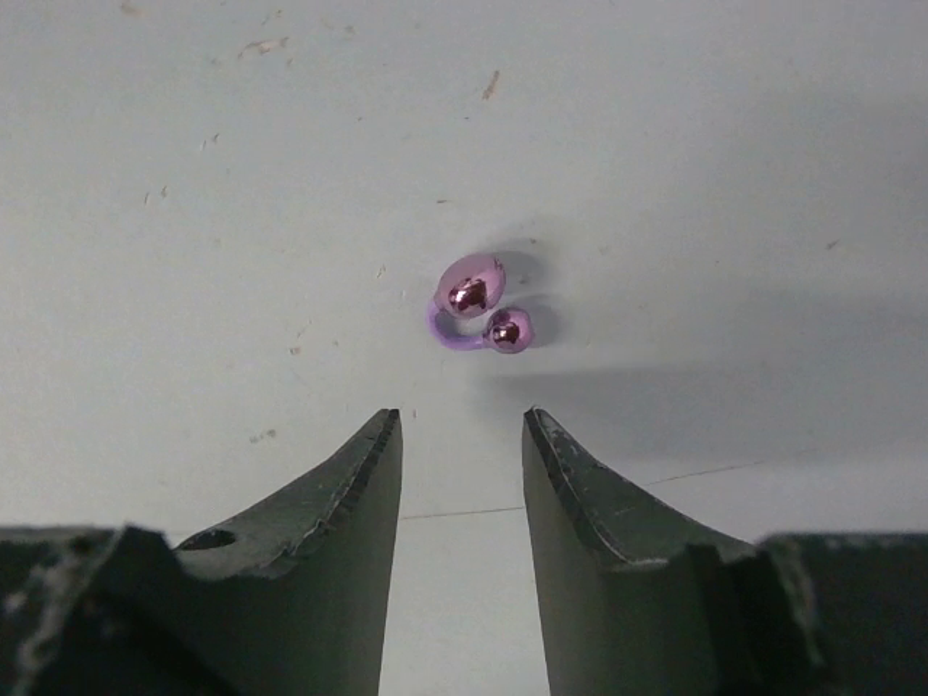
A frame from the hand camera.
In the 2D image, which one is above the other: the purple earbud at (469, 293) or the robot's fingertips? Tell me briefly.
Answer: The purple earbud at (469, 293) appears above the robot's fingertips in the 2D image.
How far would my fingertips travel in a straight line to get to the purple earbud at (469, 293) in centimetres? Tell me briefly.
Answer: Something like 3.2 centimeters.
